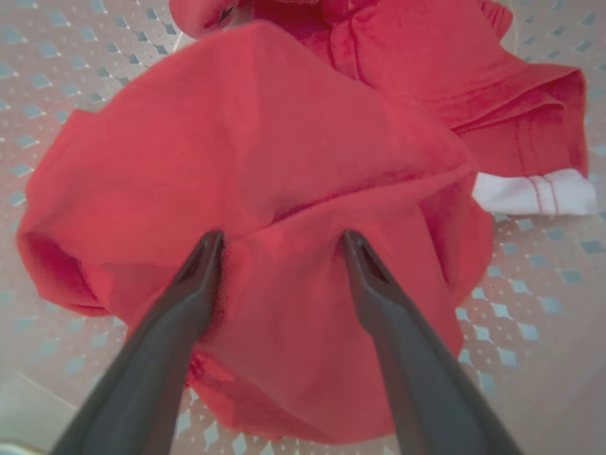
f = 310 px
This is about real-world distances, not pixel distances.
The point at 60,67 and the point at 95,90 sit about 0.9 inches from each other.
The point at 95,90 has a depth from the camera of 5.9 inches.
The distance from the camera to the point at 60,67 is 5.0 inches.
From the lens, the point at 106,83 is about 6.1 inches away.
Of the pair the point at 45,62 and the point at 73,107, the one farther out is the point at 73,107.
The scene depth at the point at 11,201 is 5.0 inches.
